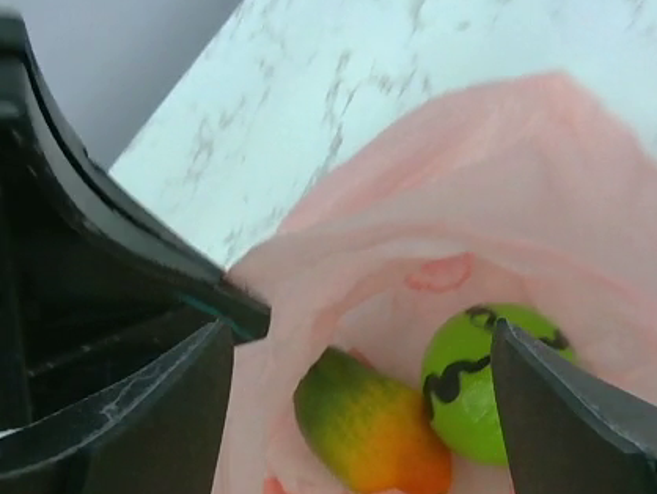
How much reach is still needed along the approach axis to get level with the bumpy green fruit at (456, 373)?
(A) 1.7 cm (B) 4.2 cm (C) 6.6 cm (D) 2.7 cm
C
Relative to where the hand is now, is the bumpy green fruit at (456, 373) left or right?
(A) left (B) right
B
